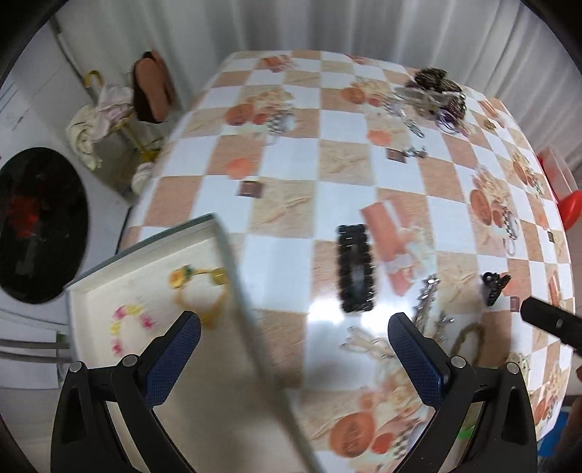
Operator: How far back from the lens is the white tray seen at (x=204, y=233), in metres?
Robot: 0.181 metres.
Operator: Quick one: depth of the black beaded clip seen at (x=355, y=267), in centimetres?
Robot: 19.2 centimetres.
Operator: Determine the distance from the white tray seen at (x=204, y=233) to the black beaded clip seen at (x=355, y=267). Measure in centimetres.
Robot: 13.4 centimetres.
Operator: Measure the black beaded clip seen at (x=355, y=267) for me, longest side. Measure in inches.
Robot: 3.1 inches.
